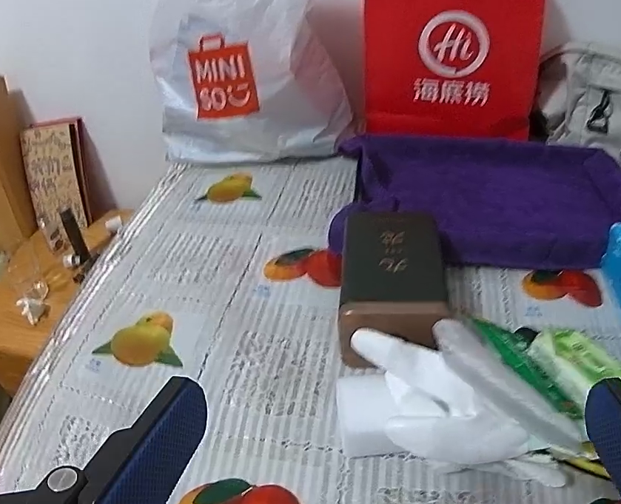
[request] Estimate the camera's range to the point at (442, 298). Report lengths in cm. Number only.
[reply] 30.7
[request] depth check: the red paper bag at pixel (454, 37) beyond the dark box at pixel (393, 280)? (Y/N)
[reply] Y
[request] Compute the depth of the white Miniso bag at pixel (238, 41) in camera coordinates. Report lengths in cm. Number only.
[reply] 46.7
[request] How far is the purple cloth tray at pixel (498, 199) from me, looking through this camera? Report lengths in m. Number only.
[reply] 0.496
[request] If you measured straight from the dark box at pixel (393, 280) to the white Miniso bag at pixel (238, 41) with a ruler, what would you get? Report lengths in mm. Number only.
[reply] 325
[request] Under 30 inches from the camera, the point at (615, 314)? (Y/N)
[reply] Y
